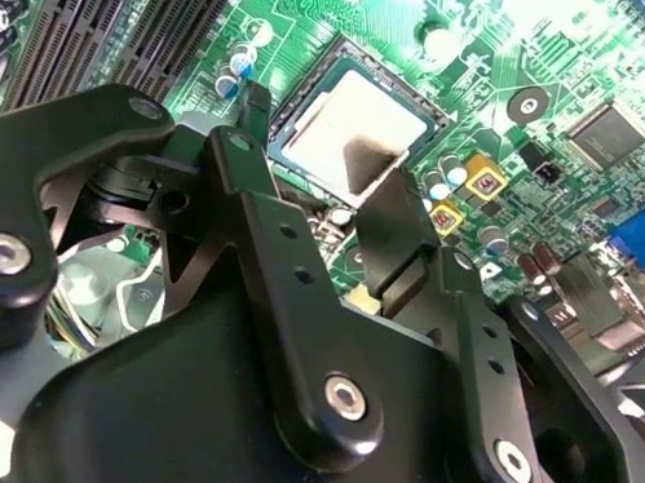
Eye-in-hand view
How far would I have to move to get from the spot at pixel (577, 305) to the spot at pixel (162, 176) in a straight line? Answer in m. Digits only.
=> 0.156
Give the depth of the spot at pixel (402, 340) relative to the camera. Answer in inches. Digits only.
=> 3.7
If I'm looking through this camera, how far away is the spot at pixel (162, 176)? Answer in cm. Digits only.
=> 10.1
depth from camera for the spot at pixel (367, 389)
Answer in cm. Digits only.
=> 7.1
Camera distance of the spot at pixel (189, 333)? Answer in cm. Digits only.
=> 7.0
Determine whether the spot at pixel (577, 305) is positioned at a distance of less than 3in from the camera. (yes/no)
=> no
